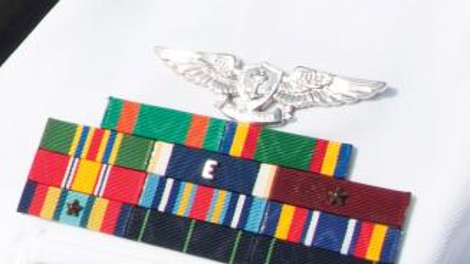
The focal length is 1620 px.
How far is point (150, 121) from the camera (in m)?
0.48
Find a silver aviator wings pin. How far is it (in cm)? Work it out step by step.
Pixel: (265, 86)
Edge pixels: (158, 55), (380, 92)
Size in pixels = √((380 - 158)² + (92 - 55)²) = 225 px
Real size ≈ 6.4 cm
Depth = focal length · real size / size in pixels = 1620 · 6.4 / 225 = 46.1 cm
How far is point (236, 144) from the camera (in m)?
0.47
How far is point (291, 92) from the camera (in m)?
0.46
